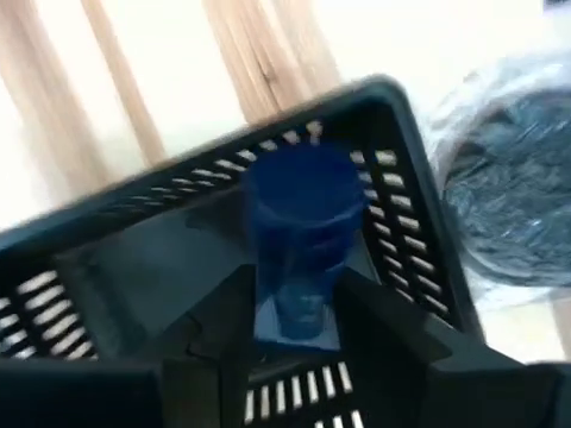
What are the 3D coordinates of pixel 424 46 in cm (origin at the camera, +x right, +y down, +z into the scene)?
(5.0, -6.0, 14.2)

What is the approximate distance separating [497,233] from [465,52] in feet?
0.225

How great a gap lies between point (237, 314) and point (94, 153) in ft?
0.364

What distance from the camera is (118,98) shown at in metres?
0.145

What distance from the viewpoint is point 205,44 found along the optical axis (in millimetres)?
142

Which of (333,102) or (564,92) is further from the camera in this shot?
(564,92)

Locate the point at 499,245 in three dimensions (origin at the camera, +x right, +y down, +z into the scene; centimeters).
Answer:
(8.3, 1.2, 15.5)

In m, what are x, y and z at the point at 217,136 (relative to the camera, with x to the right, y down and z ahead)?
(-0.027, -0.030, 0.149)

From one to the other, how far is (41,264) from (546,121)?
0.663ft

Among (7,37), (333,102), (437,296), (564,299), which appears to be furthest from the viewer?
(564,299)

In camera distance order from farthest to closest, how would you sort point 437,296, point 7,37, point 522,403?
point 7,37, point 437,296, point 522,403

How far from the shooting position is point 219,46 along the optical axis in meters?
0.142

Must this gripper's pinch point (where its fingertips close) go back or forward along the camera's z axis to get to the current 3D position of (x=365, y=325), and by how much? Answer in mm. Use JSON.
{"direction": "back", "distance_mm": 28}

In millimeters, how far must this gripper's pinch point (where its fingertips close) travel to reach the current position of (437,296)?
43

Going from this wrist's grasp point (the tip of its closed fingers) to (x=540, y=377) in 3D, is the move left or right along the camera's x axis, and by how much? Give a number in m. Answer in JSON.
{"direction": "right", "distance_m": 0.022}

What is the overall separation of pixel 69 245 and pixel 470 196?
15.5cm

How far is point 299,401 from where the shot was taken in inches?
6.03

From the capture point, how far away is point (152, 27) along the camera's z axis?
140mm

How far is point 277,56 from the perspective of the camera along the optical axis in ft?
0.468

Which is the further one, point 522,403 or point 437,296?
point 437,296

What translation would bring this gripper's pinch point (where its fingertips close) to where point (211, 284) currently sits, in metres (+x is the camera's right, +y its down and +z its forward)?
(-0.034, 0.011, 0.050)

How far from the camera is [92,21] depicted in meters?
0.139

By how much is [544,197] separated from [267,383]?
0.420 feet

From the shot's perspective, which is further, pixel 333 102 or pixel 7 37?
pixel 7 37

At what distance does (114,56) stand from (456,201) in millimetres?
142

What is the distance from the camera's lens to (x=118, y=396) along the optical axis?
34 millimetres

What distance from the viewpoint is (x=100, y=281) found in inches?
6.28
